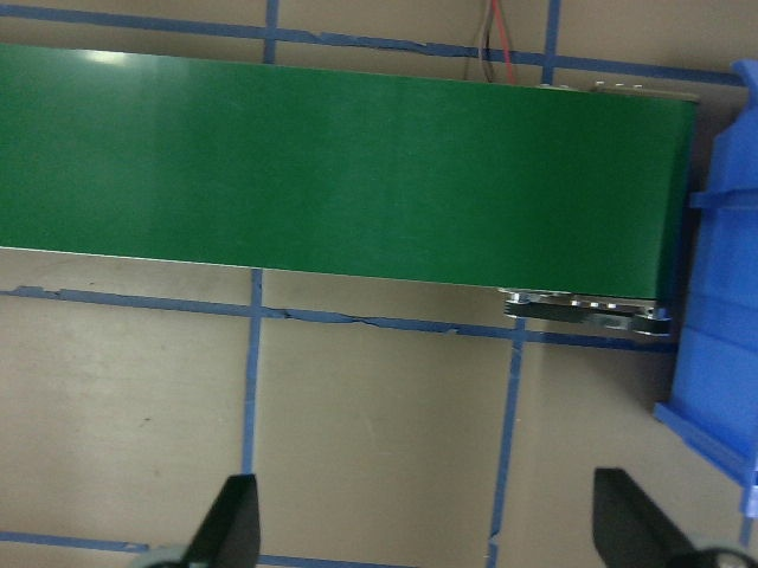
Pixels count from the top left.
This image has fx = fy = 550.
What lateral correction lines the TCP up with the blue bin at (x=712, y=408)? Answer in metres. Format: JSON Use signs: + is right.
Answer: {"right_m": 0.250}
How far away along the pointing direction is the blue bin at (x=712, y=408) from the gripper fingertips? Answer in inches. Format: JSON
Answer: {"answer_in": 10.7}
